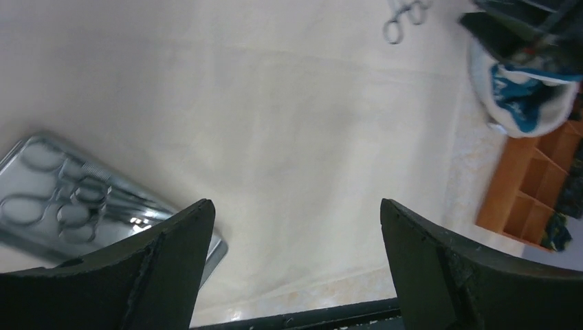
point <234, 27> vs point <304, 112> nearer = Point <234, 27>.
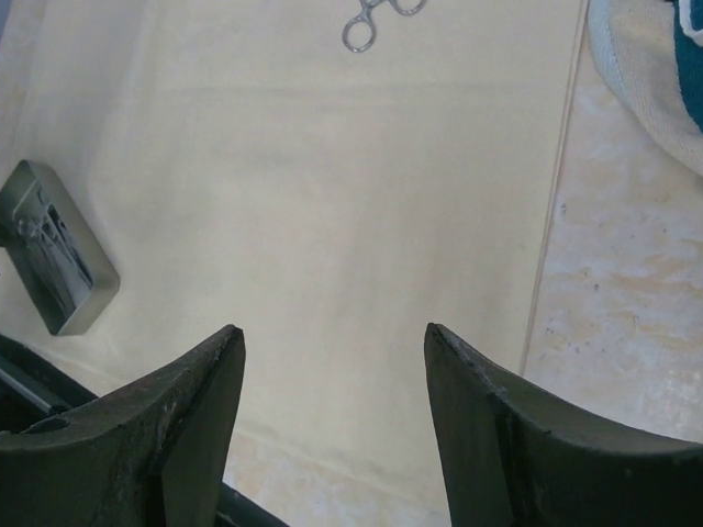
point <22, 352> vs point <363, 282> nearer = Point <363, 282>.
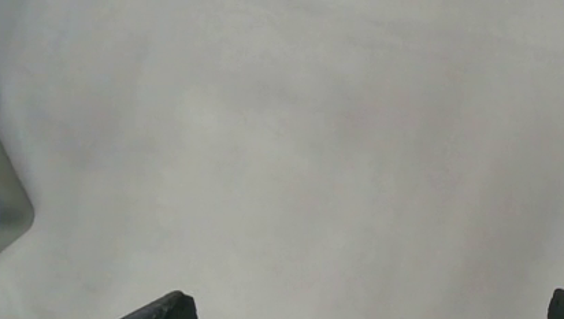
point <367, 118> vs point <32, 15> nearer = Point <367, 118>.
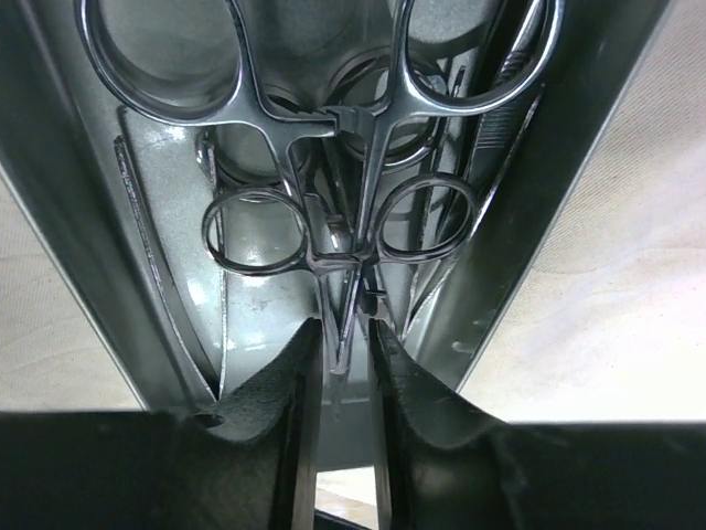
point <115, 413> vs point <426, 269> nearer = Point <115, 413>.
